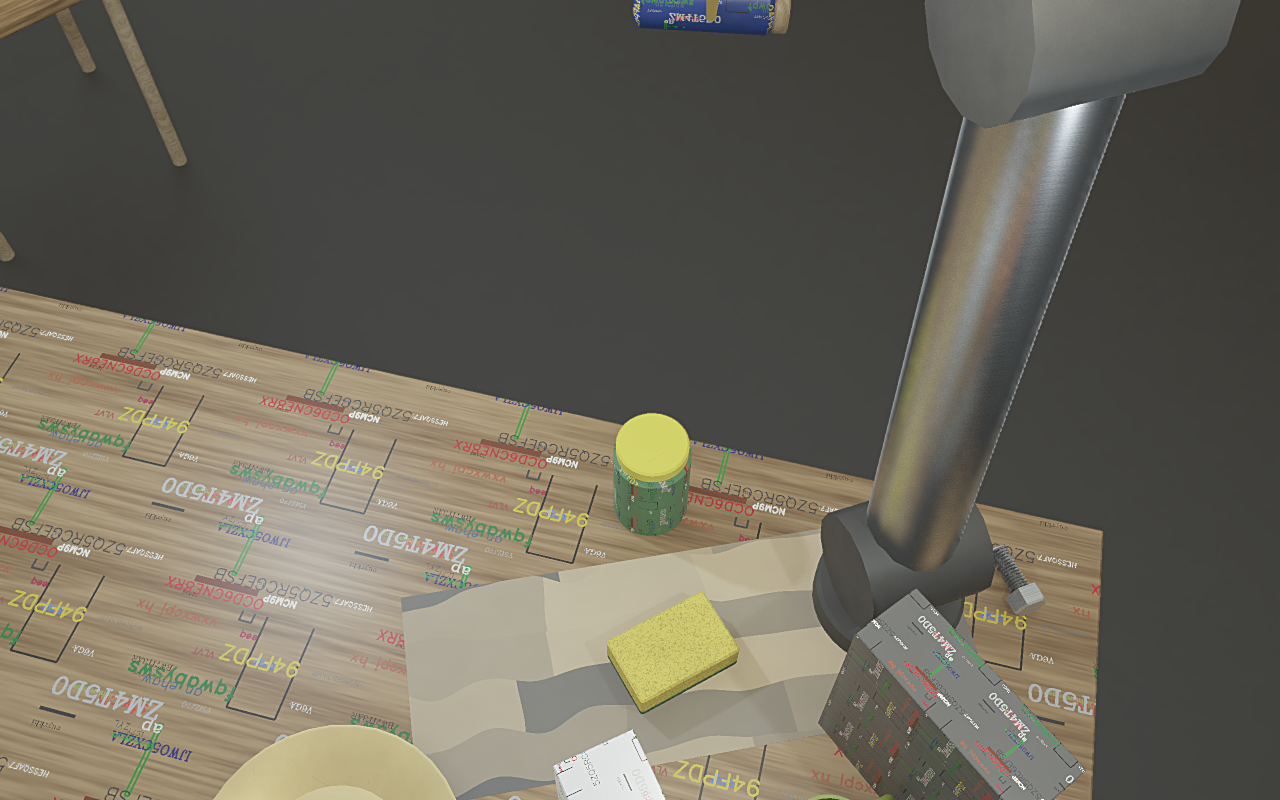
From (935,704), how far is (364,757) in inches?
19.76

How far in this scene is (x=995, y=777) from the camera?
851 mm

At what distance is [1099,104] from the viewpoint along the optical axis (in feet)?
2.08

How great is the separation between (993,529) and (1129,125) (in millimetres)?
1671

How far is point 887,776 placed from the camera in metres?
1.01

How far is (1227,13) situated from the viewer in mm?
598

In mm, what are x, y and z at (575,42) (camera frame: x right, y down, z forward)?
(-145, -803, 2667)

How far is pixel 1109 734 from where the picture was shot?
1.81 metres

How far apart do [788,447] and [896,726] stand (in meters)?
1.16

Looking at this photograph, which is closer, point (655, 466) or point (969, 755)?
point (969, 755)

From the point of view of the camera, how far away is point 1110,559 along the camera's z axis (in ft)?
6.47

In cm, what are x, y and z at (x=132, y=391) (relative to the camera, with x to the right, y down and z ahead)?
(-54.6, -0.9, 127.9)

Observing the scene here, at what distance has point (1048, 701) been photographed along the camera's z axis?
43.34 inches

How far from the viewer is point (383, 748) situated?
1.05 meters

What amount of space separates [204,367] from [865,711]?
2.595ft

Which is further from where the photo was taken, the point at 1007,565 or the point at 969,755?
the point at 1007,565

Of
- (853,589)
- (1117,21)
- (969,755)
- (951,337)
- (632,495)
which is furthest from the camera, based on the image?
(632,495)
